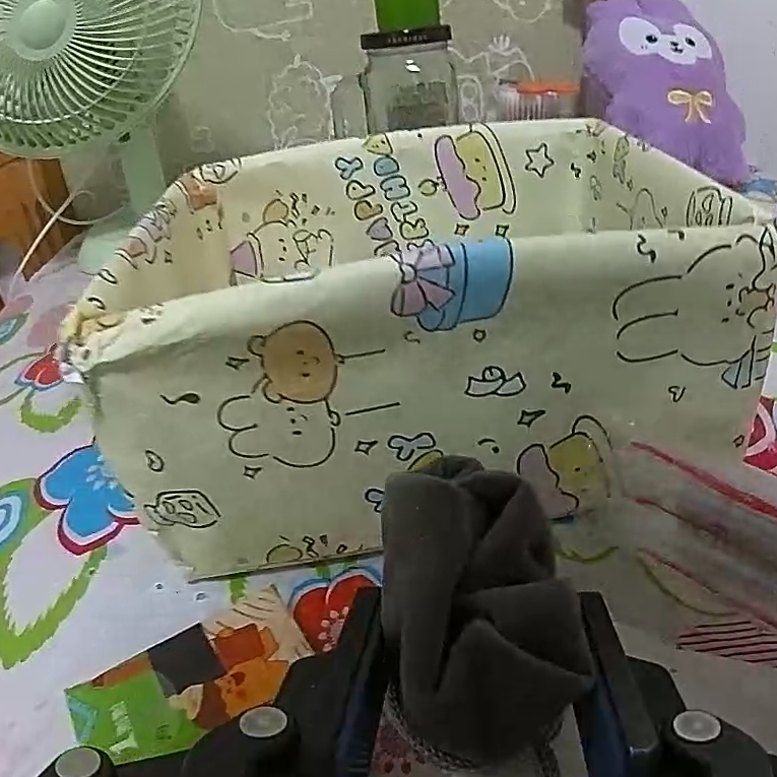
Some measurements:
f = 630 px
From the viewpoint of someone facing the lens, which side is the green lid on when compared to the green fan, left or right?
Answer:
left
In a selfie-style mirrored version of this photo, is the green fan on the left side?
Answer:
no
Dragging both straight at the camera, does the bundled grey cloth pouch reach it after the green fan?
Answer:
no
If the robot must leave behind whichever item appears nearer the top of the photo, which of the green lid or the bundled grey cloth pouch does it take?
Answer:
the bundled grey cloth pouch
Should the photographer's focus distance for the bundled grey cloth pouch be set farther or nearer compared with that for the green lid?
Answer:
nearer
